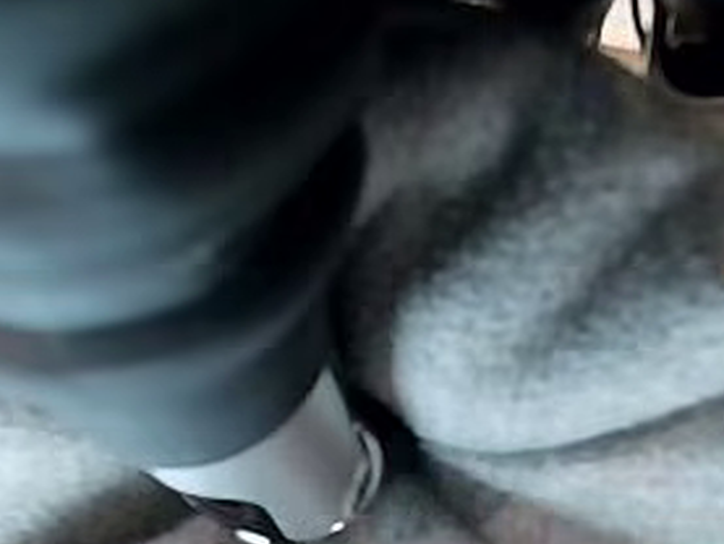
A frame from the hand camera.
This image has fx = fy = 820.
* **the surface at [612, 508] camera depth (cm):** 9.7
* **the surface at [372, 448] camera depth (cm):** 9.9
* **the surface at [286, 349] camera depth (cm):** 8.2
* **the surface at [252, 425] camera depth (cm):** 8.4
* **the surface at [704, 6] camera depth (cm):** 9.7
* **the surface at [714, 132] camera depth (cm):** 9.8
